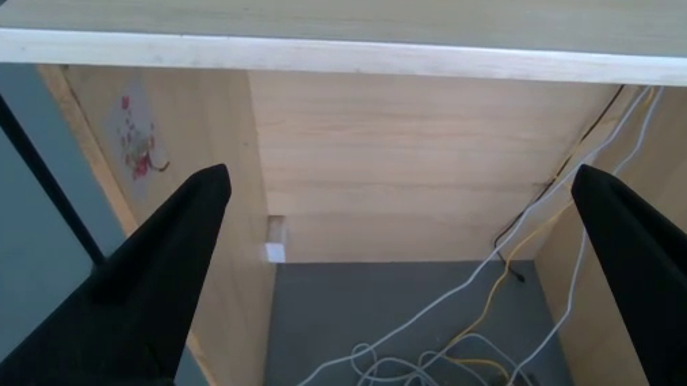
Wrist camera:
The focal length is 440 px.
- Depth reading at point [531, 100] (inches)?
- 34.6 in.
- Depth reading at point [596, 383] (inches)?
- 38.9 in.
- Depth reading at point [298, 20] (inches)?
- 9.0 in.
